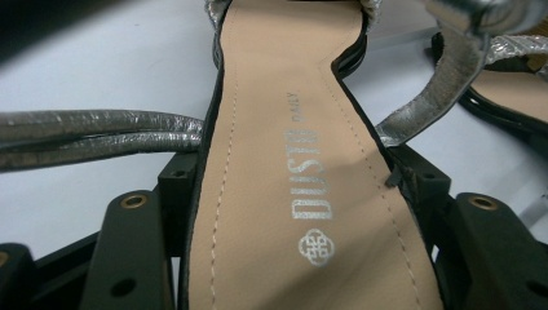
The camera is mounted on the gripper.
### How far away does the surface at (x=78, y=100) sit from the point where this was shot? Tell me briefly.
The z-distance from the camera to the surface at (x=78, y=100) is 7.8 inches.

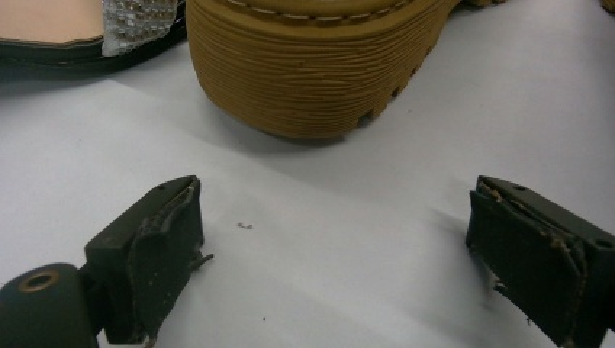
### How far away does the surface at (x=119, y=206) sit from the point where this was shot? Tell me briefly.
The z-distance from the camera to the surface at (x=119, y=206) is 4.3 inches.

